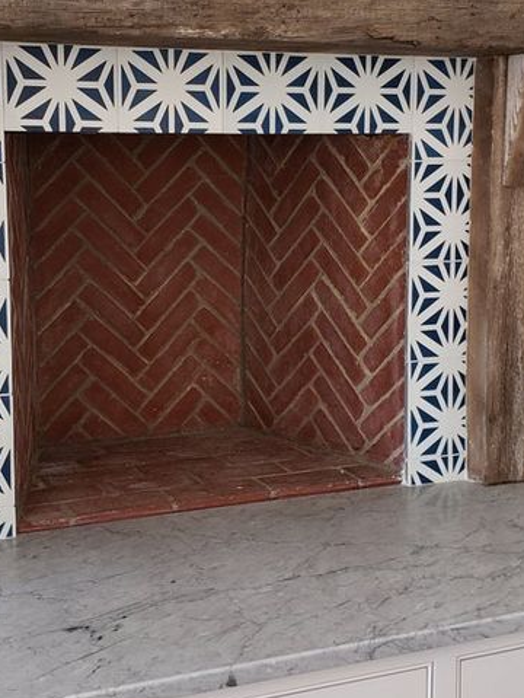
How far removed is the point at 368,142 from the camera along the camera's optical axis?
2092mm

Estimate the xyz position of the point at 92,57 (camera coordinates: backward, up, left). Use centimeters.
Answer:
(-174, 45, 26)

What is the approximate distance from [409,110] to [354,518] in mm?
699

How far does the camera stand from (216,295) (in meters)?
2.40

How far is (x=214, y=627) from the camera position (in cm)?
150

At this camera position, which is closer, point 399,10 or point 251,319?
point 399,10

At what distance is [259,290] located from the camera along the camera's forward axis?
2.39 metres

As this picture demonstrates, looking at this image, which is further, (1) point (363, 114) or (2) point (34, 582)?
(1) point (363, 114)

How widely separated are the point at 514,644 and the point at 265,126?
881 millimetres

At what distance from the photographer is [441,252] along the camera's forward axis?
2.06m

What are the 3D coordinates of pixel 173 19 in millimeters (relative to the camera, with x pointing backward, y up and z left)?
(-1633, 472, 126)

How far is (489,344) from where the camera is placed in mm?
2070

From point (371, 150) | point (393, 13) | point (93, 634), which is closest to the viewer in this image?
point (93, 634)

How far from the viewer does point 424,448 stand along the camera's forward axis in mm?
2103

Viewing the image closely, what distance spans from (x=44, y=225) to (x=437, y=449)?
33.7 inches

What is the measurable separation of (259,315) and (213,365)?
0.47 ft

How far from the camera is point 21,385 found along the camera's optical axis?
1.97 m

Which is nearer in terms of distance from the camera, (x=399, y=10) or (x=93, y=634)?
(x=93, y=634)

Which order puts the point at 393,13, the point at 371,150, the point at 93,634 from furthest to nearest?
1. the point at 371,150
2. the point at 393,13
3. the point at 93,634

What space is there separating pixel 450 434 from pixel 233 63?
78 centimetres

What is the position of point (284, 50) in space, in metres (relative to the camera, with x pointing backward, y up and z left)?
(-1.84, 0.48, -0.04)

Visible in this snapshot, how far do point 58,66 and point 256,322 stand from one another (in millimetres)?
830

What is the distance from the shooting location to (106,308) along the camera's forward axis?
2299 mm
